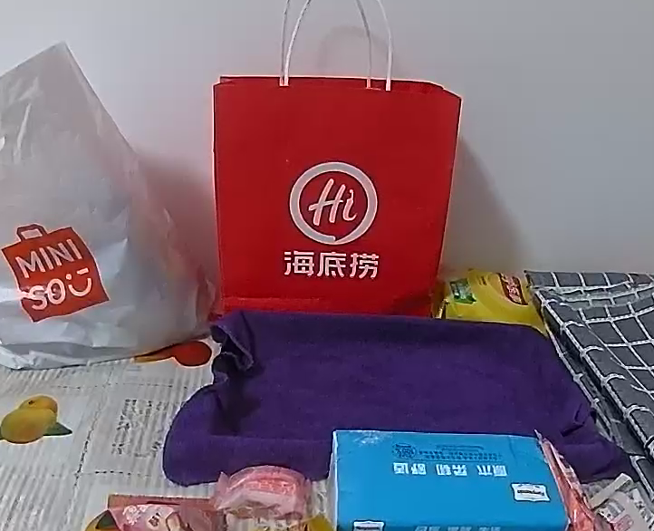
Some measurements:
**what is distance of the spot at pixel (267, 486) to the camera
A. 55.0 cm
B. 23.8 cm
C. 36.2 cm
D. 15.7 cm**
C. 36.2 cm

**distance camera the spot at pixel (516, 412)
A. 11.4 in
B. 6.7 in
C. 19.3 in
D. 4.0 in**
C. 19.3 in

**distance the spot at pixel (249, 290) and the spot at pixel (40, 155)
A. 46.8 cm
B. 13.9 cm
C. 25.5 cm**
C. 25.5 cm

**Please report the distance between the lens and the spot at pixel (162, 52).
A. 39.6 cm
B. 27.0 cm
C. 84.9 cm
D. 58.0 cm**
D. 58.0 cm

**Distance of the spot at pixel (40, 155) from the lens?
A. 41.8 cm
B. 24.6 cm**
A. 41.8 cm

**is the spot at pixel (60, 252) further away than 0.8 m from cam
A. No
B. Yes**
A. No

